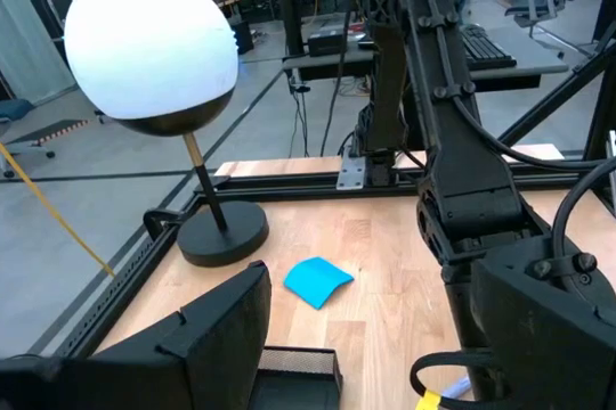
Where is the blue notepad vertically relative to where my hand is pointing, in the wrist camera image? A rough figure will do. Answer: The blue notepad is 9 inches down.
